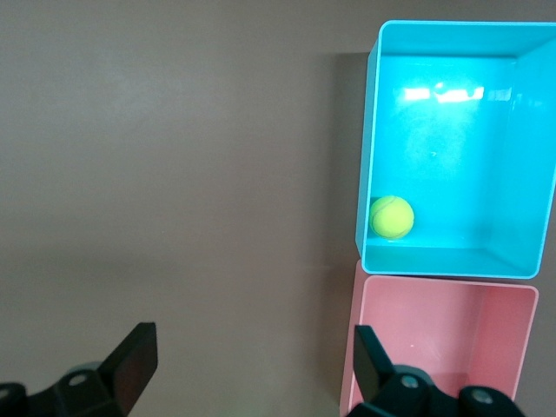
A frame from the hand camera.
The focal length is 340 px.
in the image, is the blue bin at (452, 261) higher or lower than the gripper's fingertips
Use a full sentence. In the image, the blue bin at (452, 261) appears higher than the gripper's fingertips.
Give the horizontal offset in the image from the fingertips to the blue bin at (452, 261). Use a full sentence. Measured sideways from the fingers, the position of the blue bin at (452, 261) is 0.268 m right.
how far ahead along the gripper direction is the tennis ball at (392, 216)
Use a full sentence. Depth-wise, along the approach, the tennis ball at (392, 216) lies in front of the fingers by 0.321 m.
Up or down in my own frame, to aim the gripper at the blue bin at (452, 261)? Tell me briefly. It's down.
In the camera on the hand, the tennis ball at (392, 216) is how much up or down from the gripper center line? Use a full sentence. In the tool frame, the tennis ball at (392, 216)'s up/down displacement from the approach line is 0.013 m up.
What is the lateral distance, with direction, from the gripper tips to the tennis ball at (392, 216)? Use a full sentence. Compared with the fingertips, the tennis ball at (392, 216) sits off to the side by 0.175 m right.
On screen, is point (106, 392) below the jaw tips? Yes.
